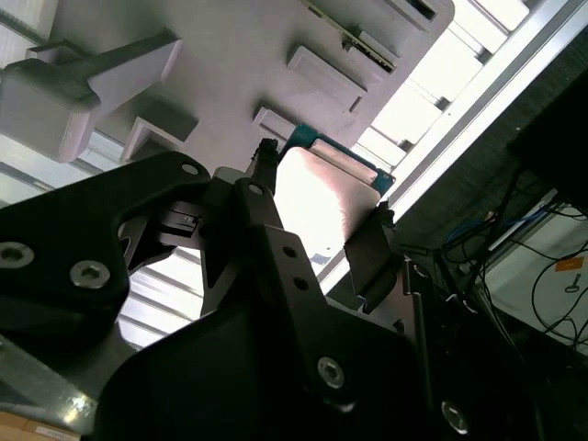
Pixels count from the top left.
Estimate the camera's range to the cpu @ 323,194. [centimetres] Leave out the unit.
14.1
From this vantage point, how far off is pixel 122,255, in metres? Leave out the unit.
0.072
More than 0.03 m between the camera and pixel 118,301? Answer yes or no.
Yes.
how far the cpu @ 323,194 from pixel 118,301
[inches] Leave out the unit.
3.6
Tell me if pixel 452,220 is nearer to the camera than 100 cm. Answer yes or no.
No.
